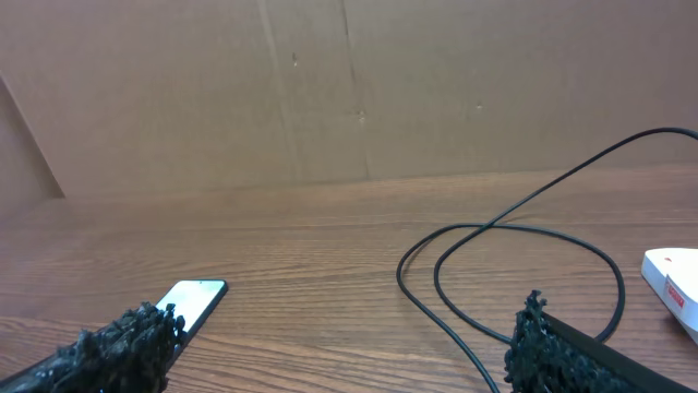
Horizontally, the white adapter is offset from the gripper to the right.
Ignoring sideways offset, the white adapter is ahead of the fingertips along the approach axis by 0.187 meters.
